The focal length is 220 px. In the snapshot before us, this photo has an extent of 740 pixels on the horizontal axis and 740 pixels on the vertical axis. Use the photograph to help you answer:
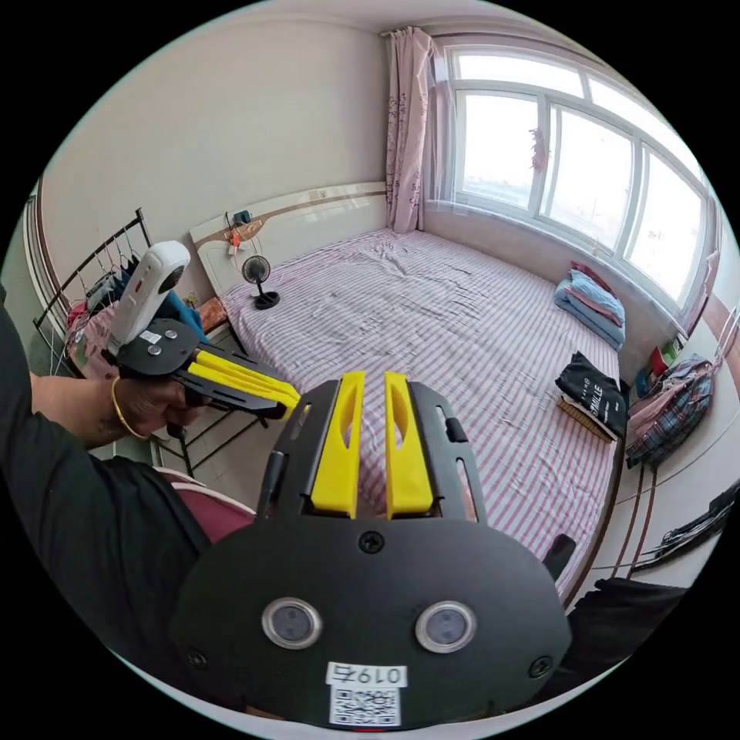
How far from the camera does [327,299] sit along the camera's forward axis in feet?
4.674

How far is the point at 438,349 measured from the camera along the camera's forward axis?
1.077 m

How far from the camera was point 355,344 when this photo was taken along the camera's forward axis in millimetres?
1138

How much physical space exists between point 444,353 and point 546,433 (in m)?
0.625

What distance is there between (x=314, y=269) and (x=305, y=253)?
0.361 metres

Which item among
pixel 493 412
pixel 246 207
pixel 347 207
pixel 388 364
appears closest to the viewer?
pixel 493 412

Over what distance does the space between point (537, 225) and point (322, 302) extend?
2.263 meters

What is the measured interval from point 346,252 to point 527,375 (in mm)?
1859

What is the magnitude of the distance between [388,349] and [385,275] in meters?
0.836

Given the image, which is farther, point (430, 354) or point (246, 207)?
point (246, 207)

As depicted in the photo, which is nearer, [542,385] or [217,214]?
[542,385]

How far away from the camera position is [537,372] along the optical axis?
950 mm

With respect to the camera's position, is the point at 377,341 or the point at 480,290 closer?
the point at 377,341

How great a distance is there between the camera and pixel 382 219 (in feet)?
7.365

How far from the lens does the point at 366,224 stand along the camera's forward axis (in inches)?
84.21

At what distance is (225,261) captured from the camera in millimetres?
1393

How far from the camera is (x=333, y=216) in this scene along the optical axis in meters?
1.824

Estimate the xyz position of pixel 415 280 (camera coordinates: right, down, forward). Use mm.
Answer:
(330, -727, 1549)

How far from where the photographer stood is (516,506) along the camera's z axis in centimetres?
58.5

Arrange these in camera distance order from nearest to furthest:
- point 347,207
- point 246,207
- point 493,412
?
point 493,412
point 246,207
point 347,207

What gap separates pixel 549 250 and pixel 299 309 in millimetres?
2335

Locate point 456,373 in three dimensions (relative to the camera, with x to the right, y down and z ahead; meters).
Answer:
(0.401, -0.008, 0.977)

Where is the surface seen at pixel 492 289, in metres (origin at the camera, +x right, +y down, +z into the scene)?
(0.940, -0.664, 1.452)
